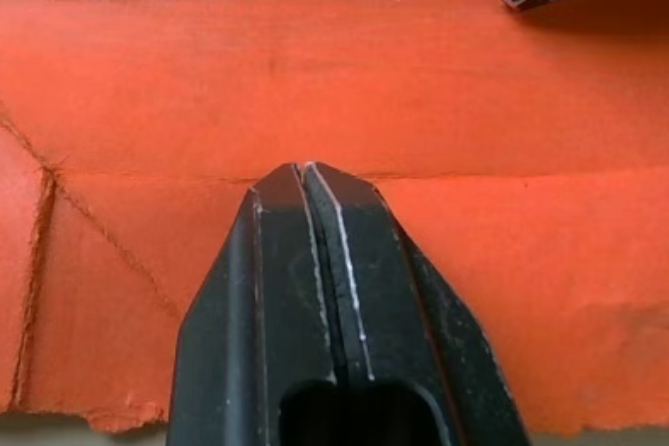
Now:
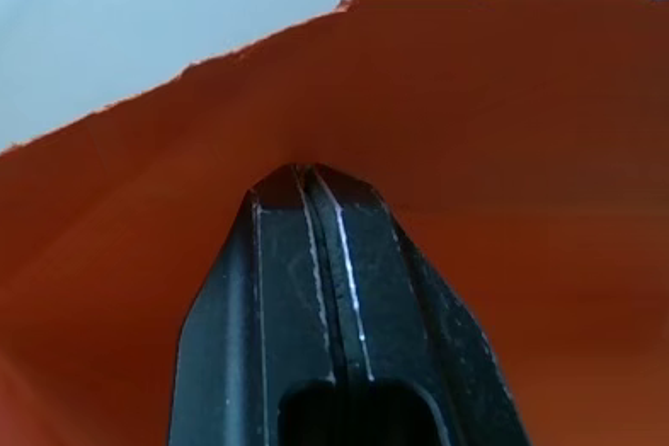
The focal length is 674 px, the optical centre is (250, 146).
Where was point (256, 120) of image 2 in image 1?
moved
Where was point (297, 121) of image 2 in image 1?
moved
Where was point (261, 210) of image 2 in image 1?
on the gripper
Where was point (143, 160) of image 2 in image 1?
moved
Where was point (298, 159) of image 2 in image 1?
moved
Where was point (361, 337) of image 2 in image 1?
on the gripper
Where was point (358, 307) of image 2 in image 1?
on the gripper
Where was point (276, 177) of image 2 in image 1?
on the gripper
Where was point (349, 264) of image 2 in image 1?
on the gripper
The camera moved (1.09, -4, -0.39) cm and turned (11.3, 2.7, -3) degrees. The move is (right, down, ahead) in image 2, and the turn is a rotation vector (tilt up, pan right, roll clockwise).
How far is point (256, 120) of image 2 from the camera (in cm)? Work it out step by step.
Same point in image 1: it moved, so can't triangulate
Depth: about 8.6 cm
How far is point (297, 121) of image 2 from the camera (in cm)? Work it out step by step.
Same point in image 1: it moved, so can't triangulate
Depth: about 8.8 cm
